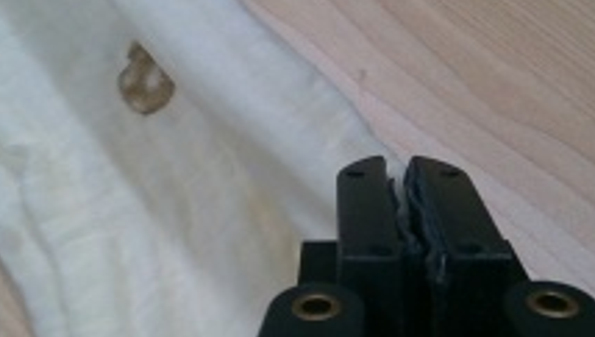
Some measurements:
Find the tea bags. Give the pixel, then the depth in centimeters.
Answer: I can't see the tea bags here.
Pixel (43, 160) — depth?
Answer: About 17.3 centimetres.
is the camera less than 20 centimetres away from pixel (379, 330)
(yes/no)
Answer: Yes.
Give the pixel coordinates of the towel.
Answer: (79, 151)
